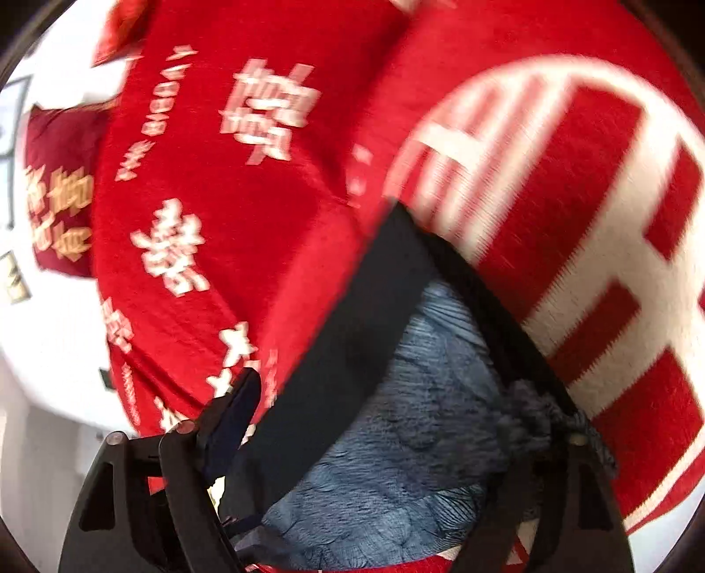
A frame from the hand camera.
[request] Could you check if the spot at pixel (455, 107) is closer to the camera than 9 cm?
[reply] No.
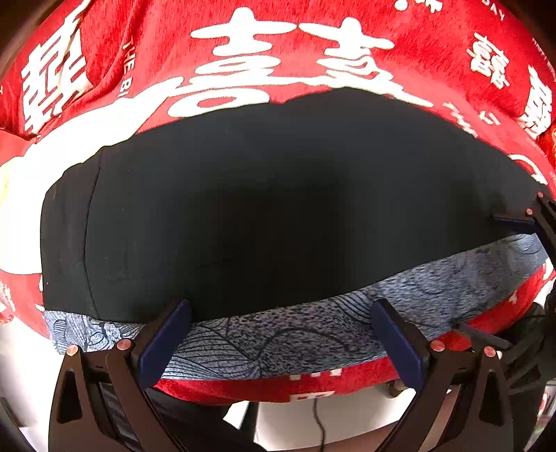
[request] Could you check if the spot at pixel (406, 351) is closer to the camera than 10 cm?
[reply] Yes.
